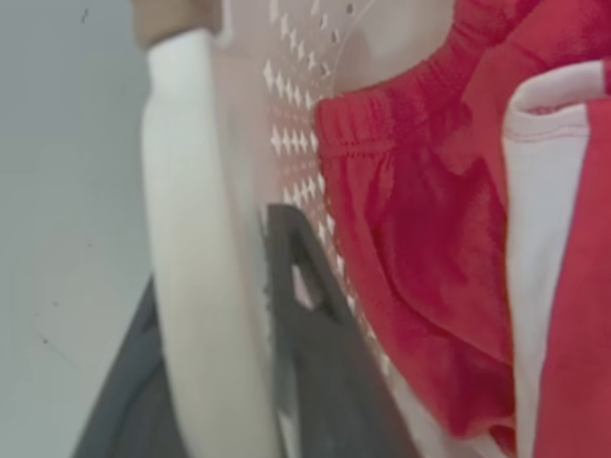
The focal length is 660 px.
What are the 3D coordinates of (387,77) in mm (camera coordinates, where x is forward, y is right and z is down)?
(201, 25, -47)

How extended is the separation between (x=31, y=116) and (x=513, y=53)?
6.28 inches

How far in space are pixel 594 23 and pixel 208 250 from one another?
128mm

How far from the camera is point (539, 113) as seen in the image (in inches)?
6.44

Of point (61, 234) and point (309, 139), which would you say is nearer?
point (309, 139)

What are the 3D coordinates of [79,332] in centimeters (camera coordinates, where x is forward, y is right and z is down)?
(23.7, -8.2, 3.7)

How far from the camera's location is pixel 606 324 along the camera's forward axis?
170 mm

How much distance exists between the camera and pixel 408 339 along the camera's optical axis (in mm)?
202

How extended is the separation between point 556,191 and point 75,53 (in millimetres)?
158

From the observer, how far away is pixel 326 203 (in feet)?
0.601

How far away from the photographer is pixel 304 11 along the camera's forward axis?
15.0cm

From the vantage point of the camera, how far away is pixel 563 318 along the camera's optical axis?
0.575ft

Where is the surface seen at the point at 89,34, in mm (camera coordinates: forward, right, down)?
(215, -75, -67)

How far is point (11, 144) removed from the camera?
223mm

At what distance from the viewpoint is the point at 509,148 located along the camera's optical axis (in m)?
0.172

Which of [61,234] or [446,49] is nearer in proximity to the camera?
[446,49]

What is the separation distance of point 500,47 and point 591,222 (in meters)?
0.049

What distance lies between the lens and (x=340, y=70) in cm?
19.8

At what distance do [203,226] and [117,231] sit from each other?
0.167 metres

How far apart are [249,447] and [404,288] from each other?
0.445 ft
